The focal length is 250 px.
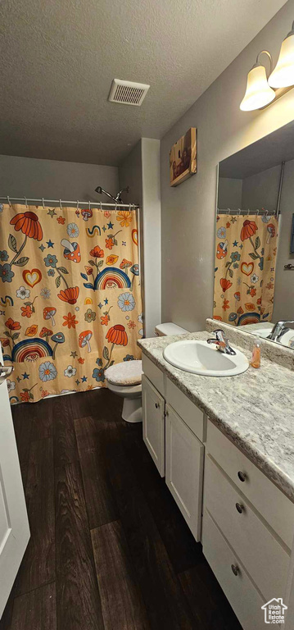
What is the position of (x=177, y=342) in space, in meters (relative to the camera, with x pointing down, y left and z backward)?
(0.16, -0.17, -1.43)

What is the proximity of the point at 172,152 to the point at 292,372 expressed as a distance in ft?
5.77

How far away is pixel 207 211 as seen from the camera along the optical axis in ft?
5.34

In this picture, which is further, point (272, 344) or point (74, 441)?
point (74, 441)

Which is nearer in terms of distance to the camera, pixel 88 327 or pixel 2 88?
pixel 2 88

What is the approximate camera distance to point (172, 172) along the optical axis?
193 centimetres

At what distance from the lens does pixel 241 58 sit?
125cm

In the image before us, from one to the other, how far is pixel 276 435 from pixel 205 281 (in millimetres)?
1169

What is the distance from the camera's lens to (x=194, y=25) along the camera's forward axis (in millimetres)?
1124

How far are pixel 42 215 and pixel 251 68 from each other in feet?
5.51

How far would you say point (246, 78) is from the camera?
122 centimetres

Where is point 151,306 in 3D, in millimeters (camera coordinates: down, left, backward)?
(-86, -49, -2518)

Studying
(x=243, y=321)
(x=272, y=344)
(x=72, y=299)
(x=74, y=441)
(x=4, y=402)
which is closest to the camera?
(x=4, y=402)

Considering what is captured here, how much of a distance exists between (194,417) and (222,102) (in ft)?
5.46

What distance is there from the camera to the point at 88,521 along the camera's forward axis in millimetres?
1262

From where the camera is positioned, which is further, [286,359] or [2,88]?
[2,88]

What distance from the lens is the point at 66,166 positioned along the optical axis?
2660mm

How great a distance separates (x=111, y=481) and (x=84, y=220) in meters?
2.00

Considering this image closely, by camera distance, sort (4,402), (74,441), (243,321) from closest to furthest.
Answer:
(4,402) → (243,321) → (74,441)

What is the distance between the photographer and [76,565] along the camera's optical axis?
1083 millimetres

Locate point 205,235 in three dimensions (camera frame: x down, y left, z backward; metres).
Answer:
(-0.53, -0.39, -1.67)

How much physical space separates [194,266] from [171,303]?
1.69 feet

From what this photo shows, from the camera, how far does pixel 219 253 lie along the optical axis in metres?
1.54
